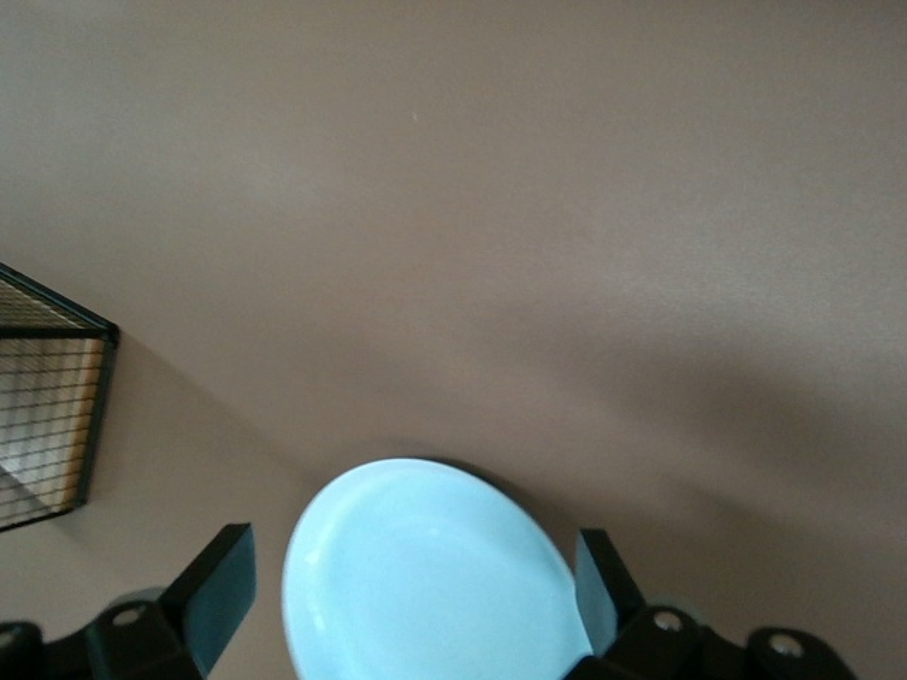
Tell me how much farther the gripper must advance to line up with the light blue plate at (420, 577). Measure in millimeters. 128 millimeters
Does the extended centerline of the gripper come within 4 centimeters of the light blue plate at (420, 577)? nope
